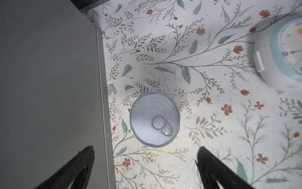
Guess how far pixel x=121, y=73 is from the lens. approximately 25.0 centimetres
how far away is the silvery pull-tab lid at x=154, y=119 from the camera in this shot approximately 15.4 centimetres
pixel x=26, y=156 further from lens than pixel x=85, y=59 no
How distant is pixel x=26, y=156 from the silvery pull-tab lid at x=154, y=119? approximately 14.3 centimetres
Is the distance from the camera to pixel x=260, y=105 greater than the distance to pixel x=19, y=72? yes
How far off is pixel x=254, y=76 from whoever took this picture? approximately 18.0 centimetres
How far back from the lens is pixel x=199, y=144? approximately 18.5 centimetres
What is the Euclidean distance between pixel x=85, y=59 and pixel x=199, y=144? approximately 26.1 centimetres
